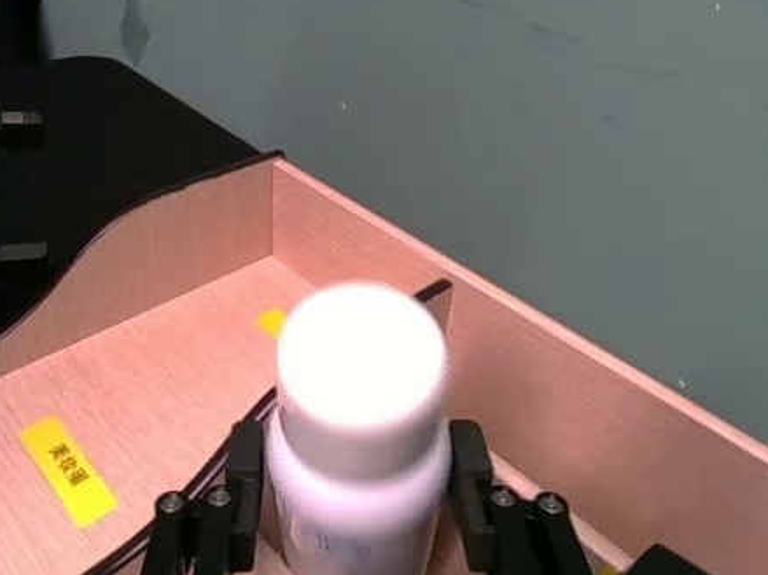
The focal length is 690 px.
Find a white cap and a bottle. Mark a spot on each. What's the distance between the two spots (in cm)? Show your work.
White cap: at (361, 348), depth ~ 13.3 cm
Bottle: at (357, 432), depth ~ 12.3 cm
Gap in the image plane ~ 1.3 cm
Depth gap = 13.3 - 12.3 = 1.0 cm
Straight-line distance = sqrt(gap in the image plane**2 + depth gap**2) = sqrt(1.3**2 + 1.0**2) = 1.6 cm
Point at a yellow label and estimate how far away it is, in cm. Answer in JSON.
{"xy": [70, 472], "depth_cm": 23.4}
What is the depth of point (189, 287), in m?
0.318
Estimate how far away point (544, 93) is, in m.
0.389
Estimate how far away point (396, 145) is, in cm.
49.6
